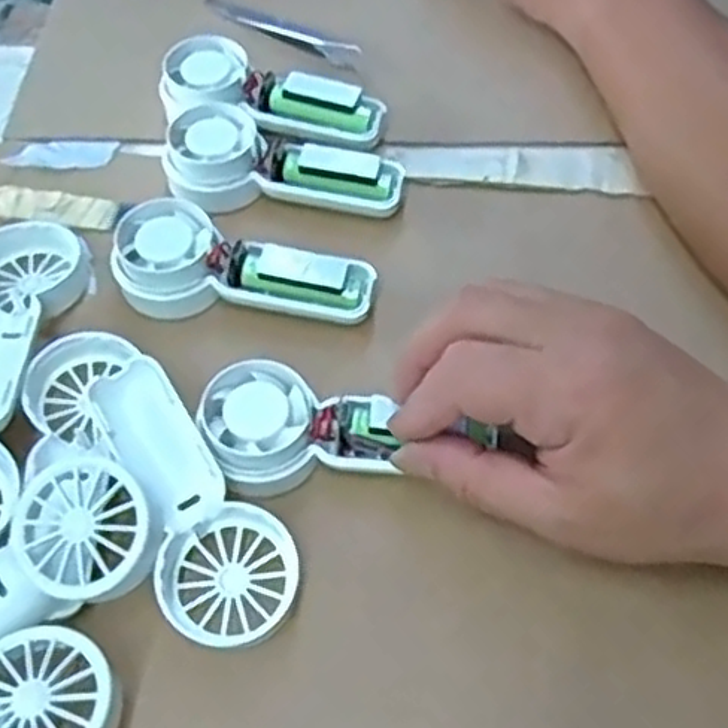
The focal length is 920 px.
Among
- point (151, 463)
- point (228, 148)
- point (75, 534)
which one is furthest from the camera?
point (228, 148)

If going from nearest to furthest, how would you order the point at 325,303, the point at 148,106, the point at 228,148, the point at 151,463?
the point at 151,463
the point at 325,303
the point at 228,148
the point at 148,106

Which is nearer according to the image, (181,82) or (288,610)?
(288,610)

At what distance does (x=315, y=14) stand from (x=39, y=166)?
179mm

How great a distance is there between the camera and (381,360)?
1.254ft

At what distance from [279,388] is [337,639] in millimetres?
93

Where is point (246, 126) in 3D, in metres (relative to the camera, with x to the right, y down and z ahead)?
(-0.055, -0.111, 0.430)

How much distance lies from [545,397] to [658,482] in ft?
0.15

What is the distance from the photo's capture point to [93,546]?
30.4 centimetres

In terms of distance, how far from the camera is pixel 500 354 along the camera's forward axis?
0.976 feet

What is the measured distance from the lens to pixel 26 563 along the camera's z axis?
0.999ft

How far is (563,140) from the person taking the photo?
0.45 m

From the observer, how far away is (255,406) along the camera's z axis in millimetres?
343

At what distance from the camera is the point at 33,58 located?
501 millimetres

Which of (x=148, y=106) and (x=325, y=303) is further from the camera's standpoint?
(x=148, y=106)

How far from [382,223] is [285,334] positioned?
74mm

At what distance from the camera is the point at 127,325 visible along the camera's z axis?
0.39 m

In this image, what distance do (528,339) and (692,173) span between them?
5.65 inches

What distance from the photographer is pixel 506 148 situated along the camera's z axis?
0.45m

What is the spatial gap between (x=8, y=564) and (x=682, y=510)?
220 millimetres

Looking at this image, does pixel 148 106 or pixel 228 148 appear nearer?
pixel 228 148

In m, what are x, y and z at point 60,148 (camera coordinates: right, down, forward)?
(-0.149, -0.106, 0.453)

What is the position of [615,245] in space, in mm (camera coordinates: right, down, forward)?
(113, -53, 416)
